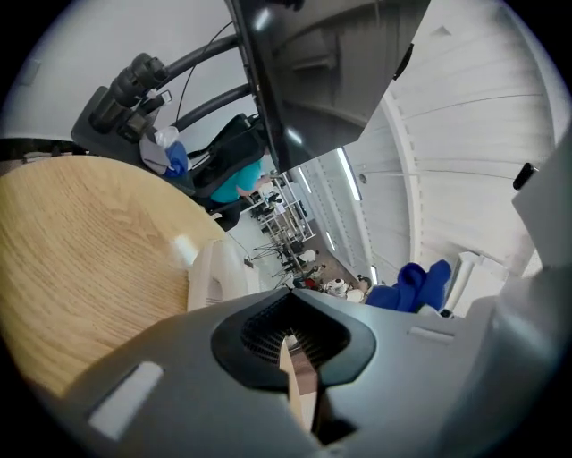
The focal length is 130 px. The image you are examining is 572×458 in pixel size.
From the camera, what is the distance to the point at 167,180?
34.2cm

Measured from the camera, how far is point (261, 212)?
164.12 inches

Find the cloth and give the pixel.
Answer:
[412, 283]

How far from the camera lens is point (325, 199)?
4355 mm

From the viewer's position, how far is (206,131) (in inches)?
34.74

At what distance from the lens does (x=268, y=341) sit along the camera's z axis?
3.10 inches

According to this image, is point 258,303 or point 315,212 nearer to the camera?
point 258,303

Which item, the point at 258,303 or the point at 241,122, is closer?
the point at 258,303

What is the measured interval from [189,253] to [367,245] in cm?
423.4

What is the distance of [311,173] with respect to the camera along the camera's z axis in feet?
14.488

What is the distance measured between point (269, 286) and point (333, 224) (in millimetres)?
2993

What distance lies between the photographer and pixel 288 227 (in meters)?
4.397

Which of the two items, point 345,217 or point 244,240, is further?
point 345,217

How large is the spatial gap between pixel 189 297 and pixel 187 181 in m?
0.499

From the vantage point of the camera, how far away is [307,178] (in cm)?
442.9

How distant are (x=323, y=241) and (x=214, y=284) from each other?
4697 mm

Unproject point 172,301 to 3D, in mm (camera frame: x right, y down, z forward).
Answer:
(-148, 99, 128)

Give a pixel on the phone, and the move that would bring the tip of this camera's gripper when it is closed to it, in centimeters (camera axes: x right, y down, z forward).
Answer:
(217, 270), offset (-9.8, 0.6, 4.7)

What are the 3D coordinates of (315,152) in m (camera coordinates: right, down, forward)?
(0.192, -0.490, 0.847)
